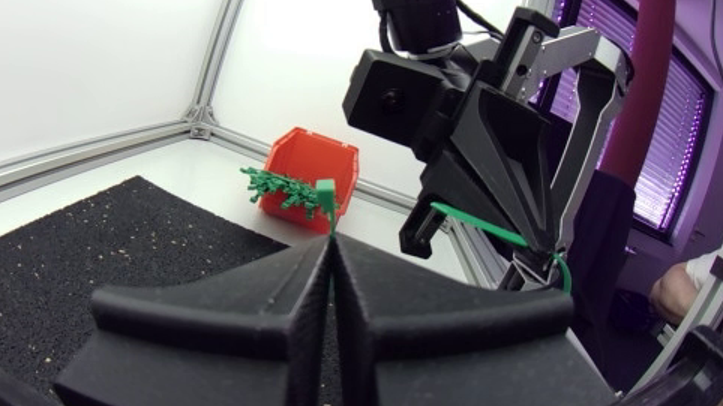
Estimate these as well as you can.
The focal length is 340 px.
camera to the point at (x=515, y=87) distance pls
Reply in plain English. 158 millimetres from the camera.
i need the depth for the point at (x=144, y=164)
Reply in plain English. Around 532 millimetres.
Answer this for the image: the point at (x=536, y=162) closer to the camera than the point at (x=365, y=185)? Yes.
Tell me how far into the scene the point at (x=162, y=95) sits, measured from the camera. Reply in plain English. 625 millimetres or so.
